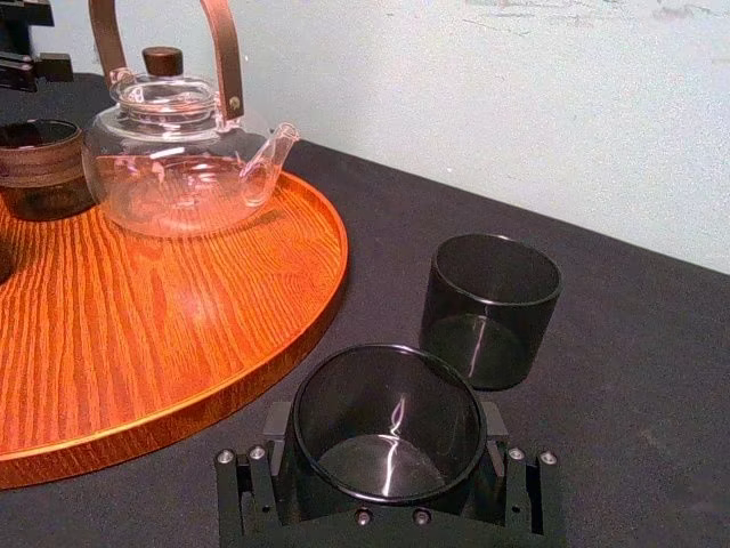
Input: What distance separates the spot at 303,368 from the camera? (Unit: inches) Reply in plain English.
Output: About 9.6 inches.
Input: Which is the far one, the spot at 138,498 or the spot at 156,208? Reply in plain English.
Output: The spot at 156,208 is farther.
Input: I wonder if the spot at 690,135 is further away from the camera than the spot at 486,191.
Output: No.
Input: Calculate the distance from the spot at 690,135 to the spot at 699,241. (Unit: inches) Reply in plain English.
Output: It's about 3.4 inches.
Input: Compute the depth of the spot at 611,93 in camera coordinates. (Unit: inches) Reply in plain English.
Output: Approximately 13.8 inches.
